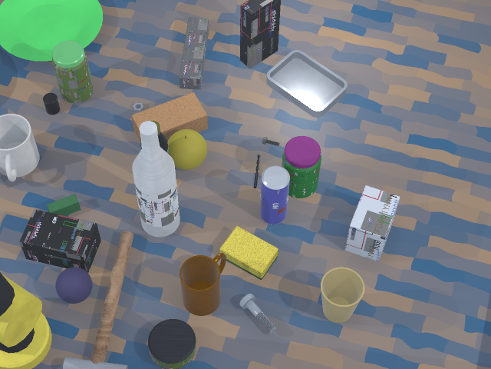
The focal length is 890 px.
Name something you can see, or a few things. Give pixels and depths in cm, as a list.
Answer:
- tray [307, 83]: 193.8 cm

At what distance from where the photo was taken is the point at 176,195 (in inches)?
65.40

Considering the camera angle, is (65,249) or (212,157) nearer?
(65,249)

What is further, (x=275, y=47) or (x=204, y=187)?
(x=275, y=47)

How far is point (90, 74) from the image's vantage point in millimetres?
1877

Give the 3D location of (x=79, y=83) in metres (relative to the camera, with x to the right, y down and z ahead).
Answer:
(-0.345, -0.210, 1.849)

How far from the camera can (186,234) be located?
1730 mm

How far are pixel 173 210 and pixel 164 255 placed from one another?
0.312 ft

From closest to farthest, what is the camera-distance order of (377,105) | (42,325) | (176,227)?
(42,325) → (176,227) → (377,105)

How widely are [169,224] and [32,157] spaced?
322 millimetres

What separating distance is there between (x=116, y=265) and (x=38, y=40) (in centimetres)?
62.1

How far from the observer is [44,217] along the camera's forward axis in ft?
5.48

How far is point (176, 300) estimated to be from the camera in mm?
1654

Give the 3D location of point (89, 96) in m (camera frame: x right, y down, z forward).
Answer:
(-0.334, -0.188, 1.903)

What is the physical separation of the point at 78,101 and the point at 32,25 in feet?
0.85

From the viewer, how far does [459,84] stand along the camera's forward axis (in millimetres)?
1944

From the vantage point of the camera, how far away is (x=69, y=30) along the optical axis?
79.33 inches

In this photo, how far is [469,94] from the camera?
6.333 feet
